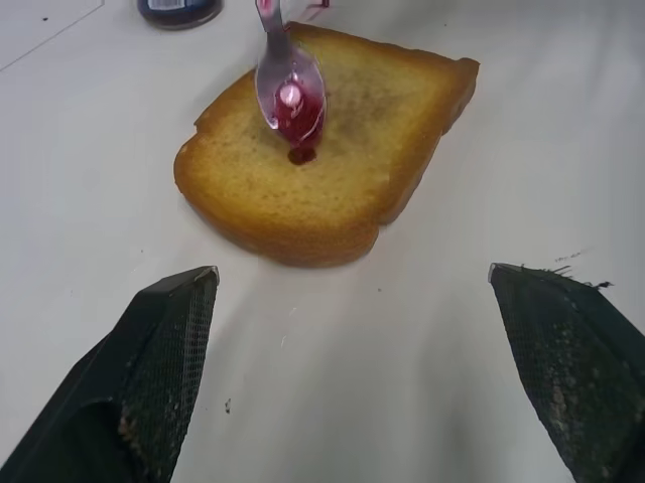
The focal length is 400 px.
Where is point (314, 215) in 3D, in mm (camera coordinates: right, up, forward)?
(-2, 10, 147)

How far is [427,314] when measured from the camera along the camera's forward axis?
0.147 m

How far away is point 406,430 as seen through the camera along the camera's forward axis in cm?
12.6

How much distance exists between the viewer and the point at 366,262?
0.162 meters

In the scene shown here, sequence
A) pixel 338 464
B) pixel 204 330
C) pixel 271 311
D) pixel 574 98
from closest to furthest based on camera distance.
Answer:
pixel 204 330
pixel 338 464
pixel 271 311
pixel 574 98

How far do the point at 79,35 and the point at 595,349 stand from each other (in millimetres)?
345

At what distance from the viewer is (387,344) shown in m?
0.142

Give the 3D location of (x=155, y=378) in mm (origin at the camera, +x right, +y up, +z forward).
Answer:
(-28, -23, 67)

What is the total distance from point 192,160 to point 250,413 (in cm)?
10.4

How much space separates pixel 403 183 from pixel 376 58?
0.081 m

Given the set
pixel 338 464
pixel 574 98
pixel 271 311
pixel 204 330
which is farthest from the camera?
pixel 574 98

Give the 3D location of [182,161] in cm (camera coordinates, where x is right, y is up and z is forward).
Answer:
(-5.9, 3.5, 17.0)

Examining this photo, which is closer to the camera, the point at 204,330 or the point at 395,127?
the point at 204,330

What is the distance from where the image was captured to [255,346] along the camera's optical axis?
146 mm

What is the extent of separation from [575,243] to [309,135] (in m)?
0.115

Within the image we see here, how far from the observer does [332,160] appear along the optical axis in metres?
0.163

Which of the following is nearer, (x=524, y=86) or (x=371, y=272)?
(x=371, y=272)

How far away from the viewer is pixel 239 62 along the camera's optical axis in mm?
245

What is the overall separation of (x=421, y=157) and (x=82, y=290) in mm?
153

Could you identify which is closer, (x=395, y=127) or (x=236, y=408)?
(x=236, y=408)

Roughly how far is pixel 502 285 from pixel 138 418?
8.0cm

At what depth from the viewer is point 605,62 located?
0.216m

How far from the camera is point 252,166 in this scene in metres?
0.164
